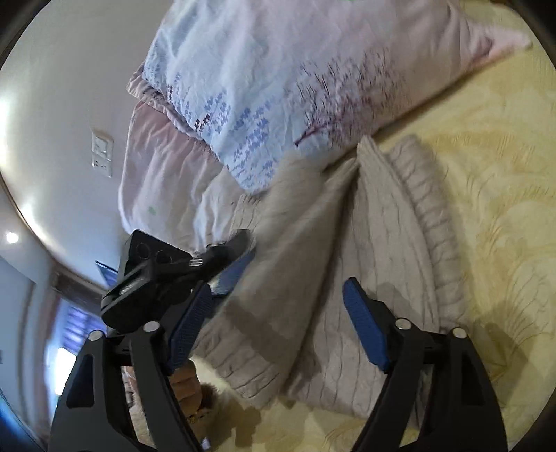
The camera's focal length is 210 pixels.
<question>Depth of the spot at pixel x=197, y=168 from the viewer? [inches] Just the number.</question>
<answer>14.2</answer>
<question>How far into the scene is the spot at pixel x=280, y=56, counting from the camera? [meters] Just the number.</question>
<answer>0.158</answer>
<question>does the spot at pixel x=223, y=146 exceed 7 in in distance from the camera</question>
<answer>Yes</answer>
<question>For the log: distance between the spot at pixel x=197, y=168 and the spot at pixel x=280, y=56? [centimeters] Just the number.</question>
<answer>25.7</answer>
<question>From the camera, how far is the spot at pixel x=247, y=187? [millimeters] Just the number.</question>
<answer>325</answer>
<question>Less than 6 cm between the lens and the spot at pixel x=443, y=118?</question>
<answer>No</answer>
